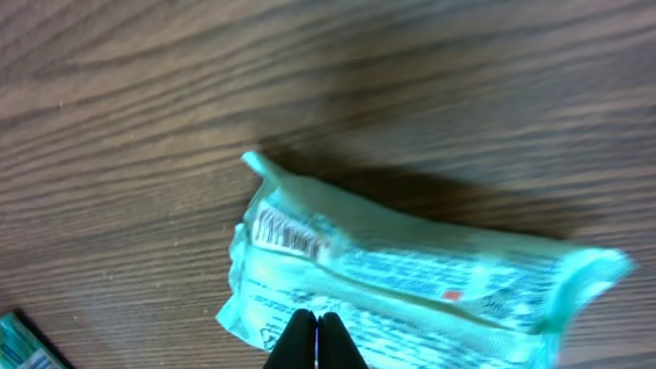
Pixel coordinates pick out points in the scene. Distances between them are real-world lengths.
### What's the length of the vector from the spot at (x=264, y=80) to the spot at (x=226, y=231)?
67 mm

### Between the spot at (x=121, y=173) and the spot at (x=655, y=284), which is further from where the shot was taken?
the spot at (x=121, y=173)

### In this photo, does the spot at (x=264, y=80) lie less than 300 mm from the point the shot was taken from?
yes

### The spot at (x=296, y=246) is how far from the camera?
137 mm

